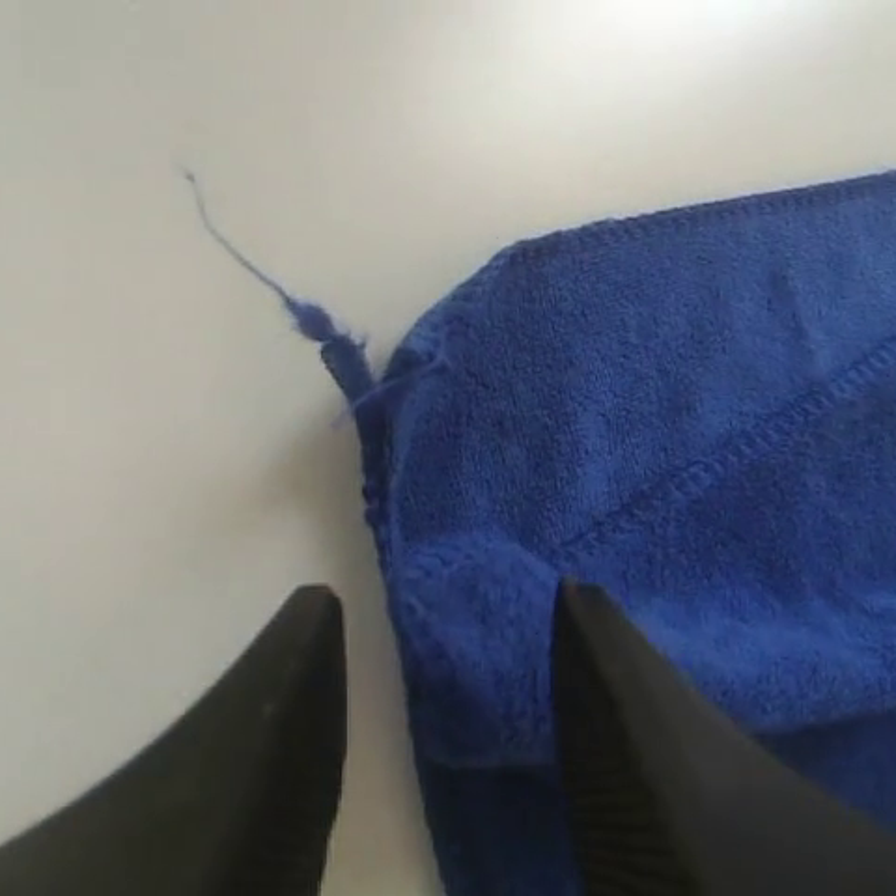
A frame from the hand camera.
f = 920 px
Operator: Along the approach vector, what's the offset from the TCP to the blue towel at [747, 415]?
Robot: about 10.8 centimeters
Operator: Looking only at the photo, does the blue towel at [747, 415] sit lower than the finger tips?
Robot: no
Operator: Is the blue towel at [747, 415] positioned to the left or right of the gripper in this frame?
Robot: right
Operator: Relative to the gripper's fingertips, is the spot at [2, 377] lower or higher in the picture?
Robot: higher
